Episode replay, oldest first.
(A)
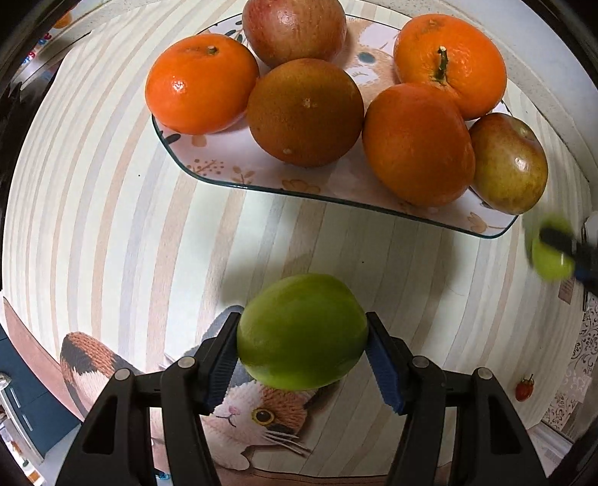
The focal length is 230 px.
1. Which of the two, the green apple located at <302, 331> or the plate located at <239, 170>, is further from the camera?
the plate
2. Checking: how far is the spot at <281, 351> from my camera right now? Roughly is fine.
around 83 mm
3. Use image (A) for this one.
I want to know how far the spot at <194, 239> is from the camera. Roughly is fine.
around 132 mm
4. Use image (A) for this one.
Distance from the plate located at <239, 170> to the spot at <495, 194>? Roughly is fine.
around 143 mm
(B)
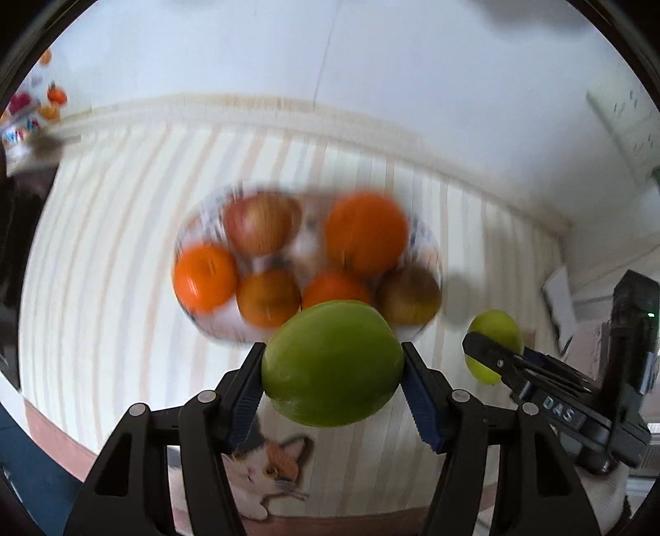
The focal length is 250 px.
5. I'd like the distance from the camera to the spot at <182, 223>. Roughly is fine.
around 246 mm
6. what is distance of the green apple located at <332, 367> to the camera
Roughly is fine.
around 89 mm
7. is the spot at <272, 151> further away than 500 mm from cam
no
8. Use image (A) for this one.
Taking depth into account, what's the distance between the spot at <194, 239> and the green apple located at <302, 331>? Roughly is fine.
around 88 mm
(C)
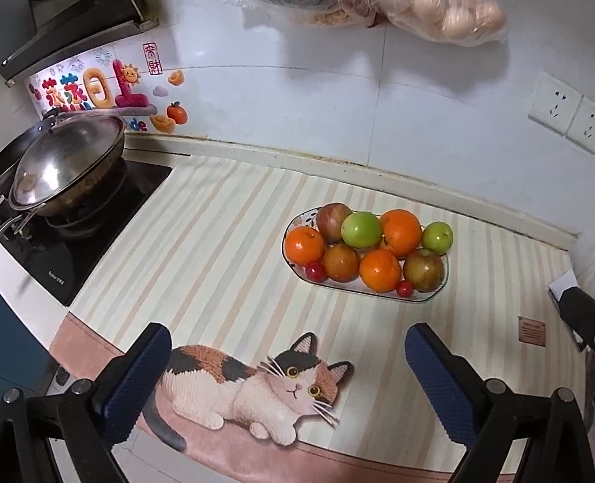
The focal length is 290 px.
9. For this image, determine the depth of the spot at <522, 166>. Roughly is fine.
around 403 mm
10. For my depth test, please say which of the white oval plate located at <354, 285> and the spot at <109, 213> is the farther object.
the spot at <109, 213>
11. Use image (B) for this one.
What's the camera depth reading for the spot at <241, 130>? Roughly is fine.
around 278 mm
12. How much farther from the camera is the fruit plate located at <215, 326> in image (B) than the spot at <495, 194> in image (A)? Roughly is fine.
118 mm
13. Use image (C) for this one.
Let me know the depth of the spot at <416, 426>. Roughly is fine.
around 305 mm
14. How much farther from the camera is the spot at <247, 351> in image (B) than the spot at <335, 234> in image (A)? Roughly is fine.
105 mm
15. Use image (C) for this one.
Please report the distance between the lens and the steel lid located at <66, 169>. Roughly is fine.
around 399 mm
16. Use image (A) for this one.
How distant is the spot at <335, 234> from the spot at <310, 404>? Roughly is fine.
around 115 mm
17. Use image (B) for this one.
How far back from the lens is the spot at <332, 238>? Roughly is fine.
around 214 mm
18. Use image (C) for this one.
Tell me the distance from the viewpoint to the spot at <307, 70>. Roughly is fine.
around 427 mm
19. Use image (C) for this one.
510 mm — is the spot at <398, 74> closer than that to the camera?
yes
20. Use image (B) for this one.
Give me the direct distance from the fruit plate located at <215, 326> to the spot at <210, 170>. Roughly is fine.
around 186 mm
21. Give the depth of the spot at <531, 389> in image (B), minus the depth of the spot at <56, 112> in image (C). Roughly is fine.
-541 mm
